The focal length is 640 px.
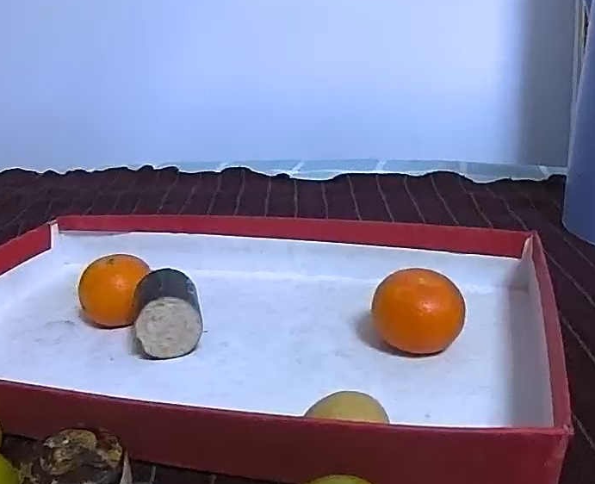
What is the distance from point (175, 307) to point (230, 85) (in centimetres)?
76.6

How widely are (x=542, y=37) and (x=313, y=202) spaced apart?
0.492 metres

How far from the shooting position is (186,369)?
29.1 cm

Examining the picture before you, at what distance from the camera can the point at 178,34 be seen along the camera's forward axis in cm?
100.7

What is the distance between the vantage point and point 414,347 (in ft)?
0.919

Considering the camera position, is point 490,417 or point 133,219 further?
point 133,219

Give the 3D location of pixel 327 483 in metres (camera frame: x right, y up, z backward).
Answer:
(0.008, -0.067, -0.170)

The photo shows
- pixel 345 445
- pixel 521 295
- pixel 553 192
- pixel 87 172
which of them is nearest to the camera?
pixel 345 445

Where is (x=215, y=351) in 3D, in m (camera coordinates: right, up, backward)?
(-0.040, -0.052, -0.303)

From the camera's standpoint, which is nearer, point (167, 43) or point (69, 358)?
point (69, 358)

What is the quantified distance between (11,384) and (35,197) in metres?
0.479

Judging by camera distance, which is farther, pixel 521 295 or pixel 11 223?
pixel 11 223

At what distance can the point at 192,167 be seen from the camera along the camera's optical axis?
74.1 cm

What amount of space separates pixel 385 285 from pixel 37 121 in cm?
104.2

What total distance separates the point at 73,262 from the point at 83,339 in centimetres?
11.7

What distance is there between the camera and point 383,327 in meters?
0.288

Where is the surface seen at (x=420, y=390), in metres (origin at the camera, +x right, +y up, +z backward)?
(0.051, -0.062, -0.259)

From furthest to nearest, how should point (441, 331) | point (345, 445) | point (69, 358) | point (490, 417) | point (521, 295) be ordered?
1. point (521, 295)
2. point (69, 358)
3. point (441, 331)
4. point (490, 417)
5. point (345, 445)

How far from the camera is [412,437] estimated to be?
0.185m

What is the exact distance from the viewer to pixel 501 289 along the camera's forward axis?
0.349 m

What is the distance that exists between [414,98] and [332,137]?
5.50 inches

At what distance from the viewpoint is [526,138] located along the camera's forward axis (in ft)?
2.871

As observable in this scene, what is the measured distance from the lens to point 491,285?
35.2cm
